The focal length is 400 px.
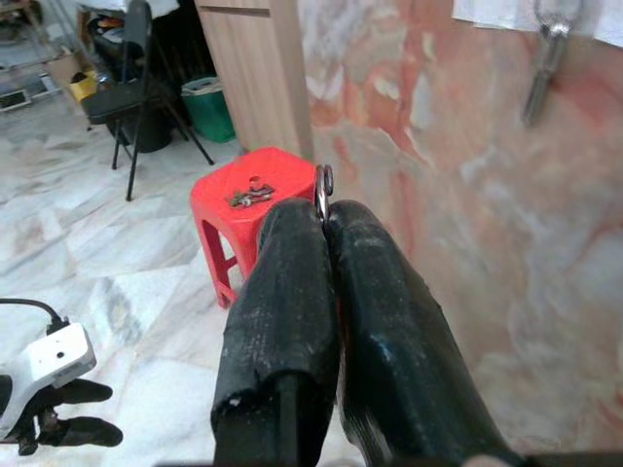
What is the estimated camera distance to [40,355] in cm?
33.5

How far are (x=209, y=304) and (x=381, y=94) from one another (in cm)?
109.1

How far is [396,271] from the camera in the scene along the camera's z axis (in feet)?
0.211

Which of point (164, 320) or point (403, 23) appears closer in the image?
point (403, 23)

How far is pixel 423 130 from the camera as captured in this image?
264 millimetres

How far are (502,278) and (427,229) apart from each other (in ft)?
0.218

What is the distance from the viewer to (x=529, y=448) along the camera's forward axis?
0.297 metres

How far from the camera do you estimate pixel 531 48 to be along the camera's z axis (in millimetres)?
183

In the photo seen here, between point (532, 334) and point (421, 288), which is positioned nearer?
point (421, 288)

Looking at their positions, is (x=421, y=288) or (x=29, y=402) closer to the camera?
(x=421, y=288)

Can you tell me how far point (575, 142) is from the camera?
0.604ft

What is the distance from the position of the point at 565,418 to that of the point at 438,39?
0.845 ft

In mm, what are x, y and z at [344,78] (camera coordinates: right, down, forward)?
(29, -122, 315)

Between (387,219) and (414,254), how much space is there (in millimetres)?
38

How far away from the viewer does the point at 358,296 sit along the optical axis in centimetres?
6.2

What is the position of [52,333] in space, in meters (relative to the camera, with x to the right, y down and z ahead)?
(-0.237, 0.097, 0.360)

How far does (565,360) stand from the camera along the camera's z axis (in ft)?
0.785
